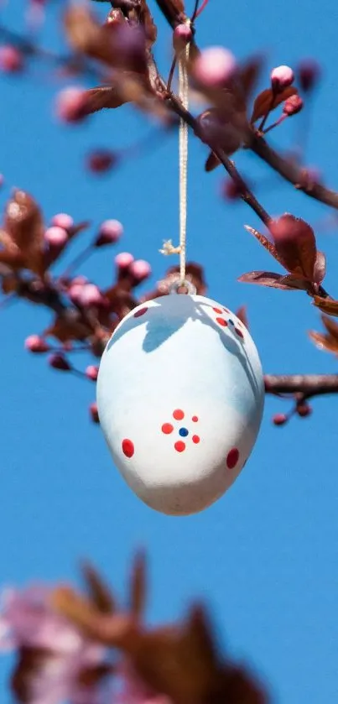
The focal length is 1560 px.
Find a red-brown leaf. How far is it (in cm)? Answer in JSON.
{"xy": [270, 280], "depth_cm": 43.2}
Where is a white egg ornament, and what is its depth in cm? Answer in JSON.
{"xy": [179, 401], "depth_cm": 40.9}
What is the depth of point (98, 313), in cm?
47.4
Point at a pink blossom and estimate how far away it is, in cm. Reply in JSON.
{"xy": [215, 66], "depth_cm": 31.4}
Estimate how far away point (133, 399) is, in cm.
41.4
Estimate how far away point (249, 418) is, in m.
0.42
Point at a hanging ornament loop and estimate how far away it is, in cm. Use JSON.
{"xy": [182, 173], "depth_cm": 43.3}
